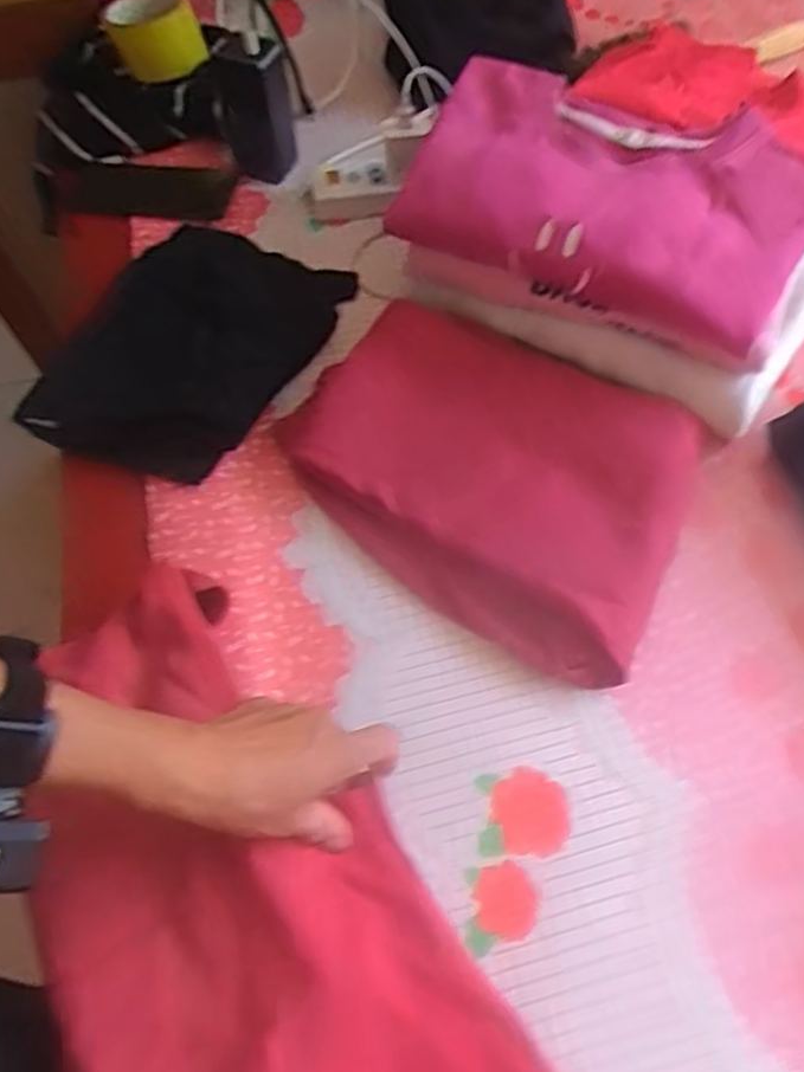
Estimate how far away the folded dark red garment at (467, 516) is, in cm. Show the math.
Edge pixels: (283, 418), (665, 571)
Physical size ≈ 33.4 cm
Size in the image = √((665 - 283)² + (571 - 418)²) = 412 px
Focal length ≈ 830 px
Depth = focal length · physical size / size in the image = 830 · 33.4 / 412 = 67.3 cm
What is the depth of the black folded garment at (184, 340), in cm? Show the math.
Edge pixels: (14, 418), (357, 279)
Physical size ≈ 32.5 cm
Size in the image = √((357 - 14)² + (418 - 279)²) = 370 px
Depth = focal length · physical size / size in the image = 830 · 32.5 / 370 = 72.9 cm
